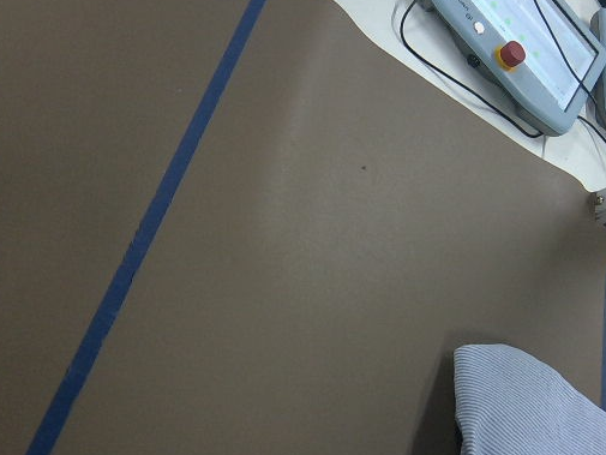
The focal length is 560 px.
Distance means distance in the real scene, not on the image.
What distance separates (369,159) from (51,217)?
0.730 feet

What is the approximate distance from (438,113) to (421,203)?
92mm

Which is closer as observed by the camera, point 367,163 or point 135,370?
point 135,370

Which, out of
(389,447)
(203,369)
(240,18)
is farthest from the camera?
(240,18)

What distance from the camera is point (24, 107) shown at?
0.32 m

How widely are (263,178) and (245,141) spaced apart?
2.8cm

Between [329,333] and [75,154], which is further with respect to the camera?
[329,333]

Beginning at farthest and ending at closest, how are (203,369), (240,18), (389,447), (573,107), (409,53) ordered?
(573,107) > (409,53) > (240,18) > (389,447) > (203,369)

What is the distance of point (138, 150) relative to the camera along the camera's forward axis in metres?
0.34

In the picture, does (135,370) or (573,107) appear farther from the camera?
(573,107)

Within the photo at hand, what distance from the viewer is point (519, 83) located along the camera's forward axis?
0.67 m

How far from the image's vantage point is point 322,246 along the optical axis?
0.38 m

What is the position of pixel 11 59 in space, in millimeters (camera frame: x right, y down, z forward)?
(-162, -94, 320)

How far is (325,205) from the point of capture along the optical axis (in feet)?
1.27

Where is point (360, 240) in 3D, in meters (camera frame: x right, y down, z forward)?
(0.041, 0.009, 0.393)

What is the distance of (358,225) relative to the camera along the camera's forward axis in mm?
396

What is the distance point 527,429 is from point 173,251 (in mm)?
290

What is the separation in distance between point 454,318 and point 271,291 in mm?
149

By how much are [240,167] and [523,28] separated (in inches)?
20.74

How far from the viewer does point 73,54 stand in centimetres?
33.8

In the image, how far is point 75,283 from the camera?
29.8 centimetres

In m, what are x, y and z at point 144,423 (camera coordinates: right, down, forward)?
(-0.082, 0.101, 0.292)

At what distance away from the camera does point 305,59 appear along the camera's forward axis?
1.379ft
